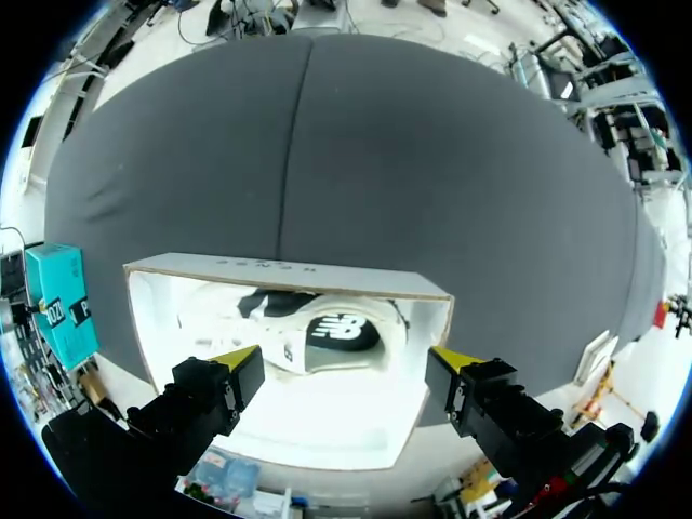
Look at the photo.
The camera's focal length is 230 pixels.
Where along the depth axis is pixel <254, 239>, counting from the camera?
Options: 279 mm | 485 mm

279 mm

If I'm looking through this camera, how far away is pixel <462, 98>?
Options: 249 mm | 358 mm | 517 mm

249 mm

Pixel <444, 264> — depth?
Options: 488 mm | 292 mm

292 mm

Camera-to-pixel <191, 330> range?
Options: 485 mm | 227 mm | 2226 mm | 1039 mm

227 mm

